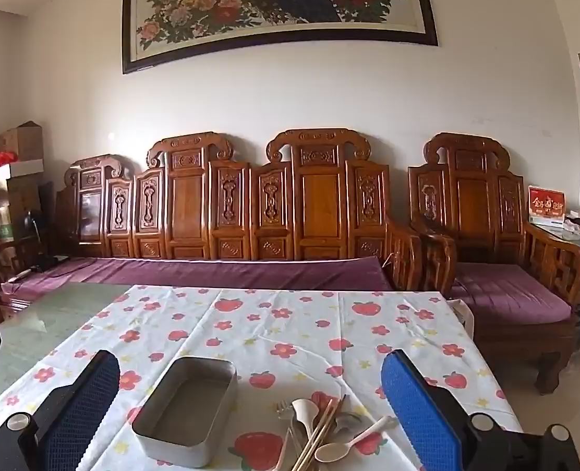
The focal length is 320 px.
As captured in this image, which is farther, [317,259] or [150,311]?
[317,259]

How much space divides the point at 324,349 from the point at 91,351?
547mm

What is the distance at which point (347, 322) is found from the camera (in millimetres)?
770

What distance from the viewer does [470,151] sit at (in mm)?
1452

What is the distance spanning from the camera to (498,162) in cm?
142.7

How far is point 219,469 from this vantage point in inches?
13.96

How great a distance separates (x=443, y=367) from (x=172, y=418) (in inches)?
20.78

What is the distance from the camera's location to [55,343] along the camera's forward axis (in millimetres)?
637

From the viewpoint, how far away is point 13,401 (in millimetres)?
403

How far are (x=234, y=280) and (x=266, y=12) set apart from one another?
4.658 ft

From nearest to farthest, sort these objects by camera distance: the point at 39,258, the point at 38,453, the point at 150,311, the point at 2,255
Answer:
the point at 38,453 < the point at 150,311 < the point at 2,255 < the point at 39,258

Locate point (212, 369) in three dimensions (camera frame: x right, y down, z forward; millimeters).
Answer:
(-139, 245, 542)

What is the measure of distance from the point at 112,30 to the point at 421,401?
2.345 m

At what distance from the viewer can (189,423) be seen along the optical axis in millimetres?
440

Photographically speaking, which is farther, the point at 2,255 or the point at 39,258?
the point at 39,258

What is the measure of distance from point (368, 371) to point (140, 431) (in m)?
0.428

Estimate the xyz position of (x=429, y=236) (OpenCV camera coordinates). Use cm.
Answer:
(51.0, -0.5, 109.6)

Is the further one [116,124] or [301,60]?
[116,124]

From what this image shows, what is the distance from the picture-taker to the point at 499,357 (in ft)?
3.066

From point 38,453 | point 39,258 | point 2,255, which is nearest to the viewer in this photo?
point 38,453

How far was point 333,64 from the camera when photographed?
1.496 metres

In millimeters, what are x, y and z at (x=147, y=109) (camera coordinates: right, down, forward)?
(-812, -768, 1665)

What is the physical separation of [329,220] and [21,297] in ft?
5.591
